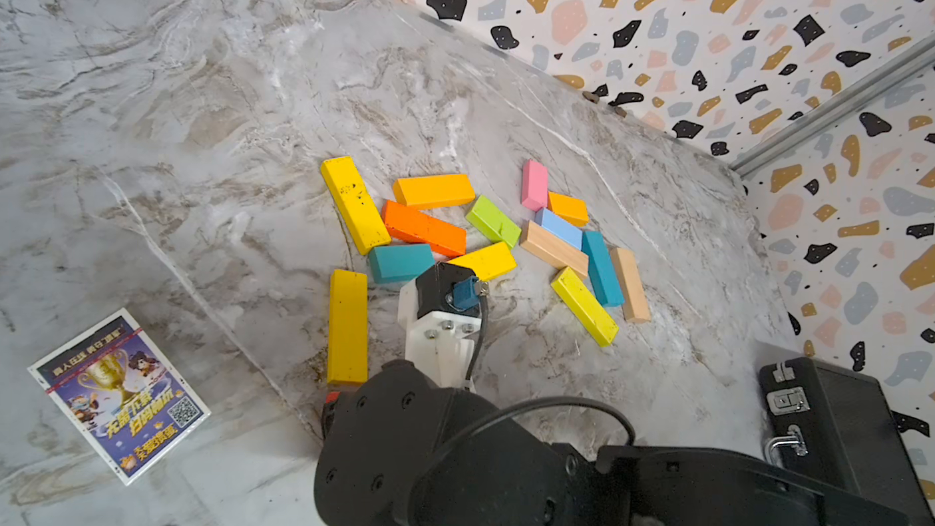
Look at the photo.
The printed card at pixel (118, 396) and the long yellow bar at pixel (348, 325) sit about 16.2 centimeters from each other.
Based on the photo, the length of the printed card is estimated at 8.6 centimeters.
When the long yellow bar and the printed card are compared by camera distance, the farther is the long yellow bar.
